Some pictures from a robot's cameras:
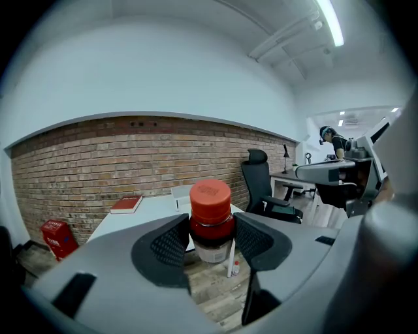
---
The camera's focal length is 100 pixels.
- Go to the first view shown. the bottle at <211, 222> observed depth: 85 mm
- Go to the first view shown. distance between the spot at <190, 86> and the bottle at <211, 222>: 935 mm
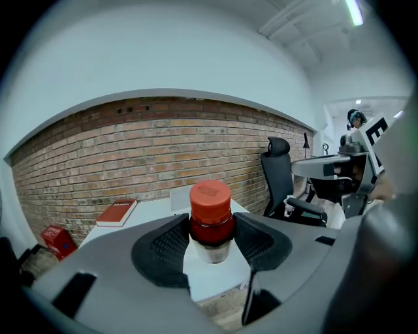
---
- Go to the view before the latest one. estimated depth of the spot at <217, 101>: 799 mm
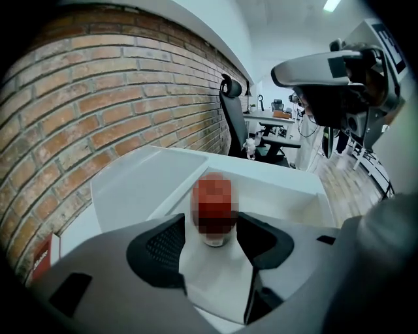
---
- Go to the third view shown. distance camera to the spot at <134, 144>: 312 mm
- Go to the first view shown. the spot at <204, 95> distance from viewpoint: 735 mm
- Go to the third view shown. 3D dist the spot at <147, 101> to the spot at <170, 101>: 120 mm
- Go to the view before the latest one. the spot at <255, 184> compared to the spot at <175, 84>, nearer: The spot at <175, 84>
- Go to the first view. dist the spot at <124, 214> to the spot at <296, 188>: 1553 mm
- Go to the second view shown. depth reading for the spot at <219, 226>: 73 mm
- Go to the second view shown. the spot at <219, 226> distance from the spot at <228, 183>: 753 mm
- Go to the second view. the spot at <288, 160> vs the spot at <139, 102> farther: The spot at <288, 160>
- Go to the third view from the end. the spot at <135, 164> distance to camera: 668 mm
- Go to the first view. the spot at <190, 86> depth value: 674 mm
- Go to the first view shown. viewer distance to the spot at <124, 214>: 440 mm
